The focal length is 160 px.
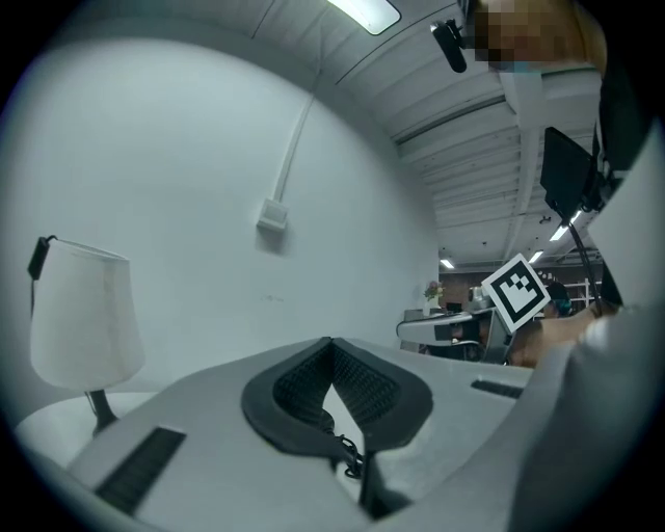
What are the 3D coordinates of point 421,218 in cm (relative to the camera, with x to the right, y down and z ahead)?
(94.0, -49.1, 149.8)

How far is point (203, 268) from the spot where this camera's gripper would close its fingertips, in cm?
45.7

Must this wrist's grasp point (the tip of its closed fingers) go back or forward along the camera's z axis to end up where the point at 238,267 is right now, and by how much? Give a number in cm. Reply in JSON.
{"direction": "forward", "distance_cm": 32.5}

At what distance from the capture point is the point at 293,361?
0.248 feet

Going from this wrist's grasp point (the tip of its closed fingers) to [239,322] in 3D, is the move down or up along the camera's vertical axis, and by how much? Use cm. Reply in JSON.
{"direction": "down", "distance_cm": 12.3}

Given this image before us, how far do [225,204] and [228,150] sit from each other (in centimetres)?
20.7

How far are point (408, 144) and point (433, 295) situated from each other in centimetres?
145.3

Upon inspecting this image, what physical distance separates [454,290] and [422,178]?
19.500ft

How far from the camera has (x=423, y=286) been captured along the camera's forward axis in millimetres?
1397

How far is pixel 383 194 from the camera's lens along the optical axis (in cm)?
100.6

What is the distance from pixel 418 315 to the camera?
3.465ft

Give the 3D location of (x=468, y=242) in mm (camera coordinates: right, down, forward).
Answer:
(3687, -609, 3468)

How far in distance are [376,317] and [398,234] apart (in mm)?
625

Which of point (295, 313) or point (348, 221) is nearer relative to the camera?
point (295, 313)

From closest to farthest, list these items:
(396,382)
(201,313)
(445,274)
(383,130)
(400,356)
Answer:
(396,382), (400,356), (201,313), (383,130), (445,274)

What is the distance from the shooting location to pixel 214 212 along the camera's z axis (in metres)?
0.392

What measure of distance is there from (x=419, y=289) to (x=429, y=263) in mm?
444

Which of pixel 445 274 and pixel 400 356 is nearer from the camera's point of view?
pixel 400 356

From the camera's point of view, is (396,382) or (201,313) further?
(201,313)

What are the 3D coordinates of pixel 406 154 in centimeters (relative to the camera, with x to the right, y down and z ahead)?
(72.0, -107.8, 125.4)

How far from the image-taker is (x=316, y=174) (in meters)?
0.641

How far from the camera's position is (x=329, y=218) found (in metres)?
0.675

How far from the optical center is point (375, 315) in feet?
2.805

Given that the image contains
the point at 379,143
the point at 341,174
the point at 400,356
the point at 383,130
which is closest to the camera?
the point at 400,356

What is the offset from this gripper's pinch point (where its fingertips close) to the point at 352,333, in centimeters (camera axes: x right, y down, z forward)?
(9.0, 28.1, 61.7)

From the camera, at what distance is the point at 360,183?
83.9 centimetres

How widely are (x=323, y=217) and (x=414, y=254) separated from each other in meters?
0.973
